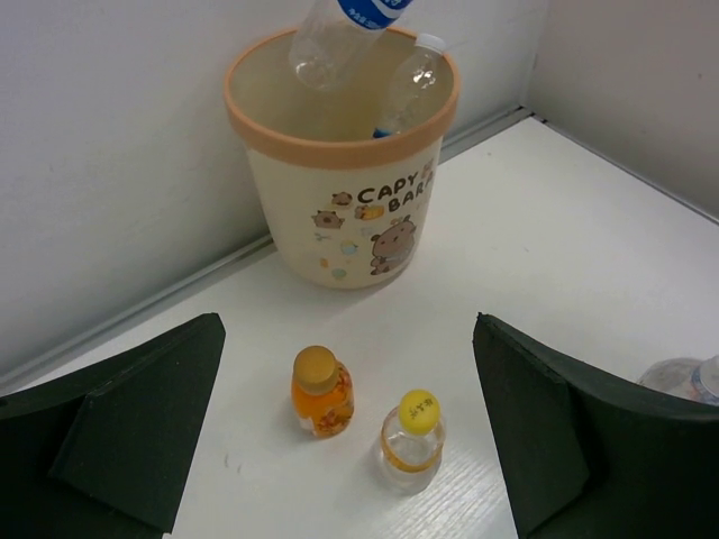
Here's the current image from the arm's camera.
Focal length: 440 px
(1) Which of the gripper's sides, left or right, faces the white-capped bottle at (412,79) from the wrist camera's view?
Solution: Right.
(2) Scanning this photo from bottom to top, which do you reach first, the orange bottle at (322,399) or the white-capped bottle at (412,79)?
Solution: The orange bottle.
